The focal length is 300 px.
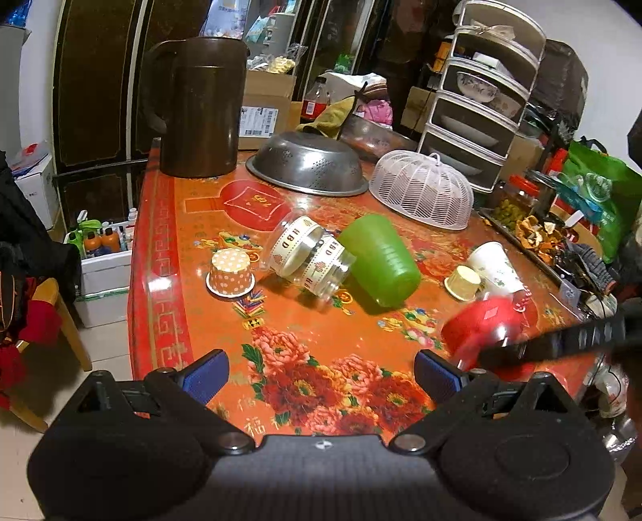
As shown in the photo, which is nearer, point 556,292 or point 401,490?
point 401,490

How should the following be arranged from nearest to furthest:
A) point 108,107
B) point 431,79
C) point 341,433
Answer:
point 341,433 → point 108,107 → point 431,79

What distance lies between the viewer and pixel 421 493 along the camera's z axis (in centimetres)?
4.3

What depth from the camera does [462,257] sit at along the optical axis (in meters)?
0.466

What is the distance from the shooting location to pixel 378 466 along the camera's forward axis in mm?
52

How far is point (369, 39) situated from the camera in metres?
0.964

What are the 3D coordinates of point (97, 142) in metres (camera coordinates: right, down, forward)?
(-0.810, -0.510, 0.760)

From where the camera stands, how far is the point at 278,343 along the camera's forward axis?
25.3cm

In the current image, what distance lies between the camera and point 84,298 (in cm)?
85.1

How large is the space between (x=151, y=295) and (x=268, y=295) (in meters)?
0.118

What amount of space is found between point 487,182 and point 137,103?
1.158 metres

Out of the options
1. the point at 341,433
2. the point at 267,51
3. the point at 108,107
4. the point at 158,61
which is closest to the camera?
the point at 341,433

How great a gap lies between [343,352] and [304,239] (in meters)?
0.107

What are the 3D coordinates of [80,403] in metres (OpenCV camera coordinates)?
(-0.072, 0.036, 0.062)

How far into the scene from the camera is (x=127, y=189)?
3.063ft

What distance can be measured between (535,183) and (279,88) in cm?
67.1

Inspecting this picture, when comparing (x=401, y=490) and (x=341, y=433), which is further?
(x=341, y=433)

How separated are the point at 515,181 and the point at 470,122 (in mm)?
179

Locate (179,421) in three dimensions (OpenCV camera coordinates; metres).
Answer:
(-0.037, 0.036, 0.065)

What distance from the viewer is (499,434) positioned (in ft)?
0.175

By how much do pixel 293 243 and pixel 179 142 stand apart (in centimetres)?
34.7

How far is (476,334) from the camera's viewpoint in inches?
7.63

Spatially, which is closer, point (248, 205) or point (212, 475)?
point (212, 475)
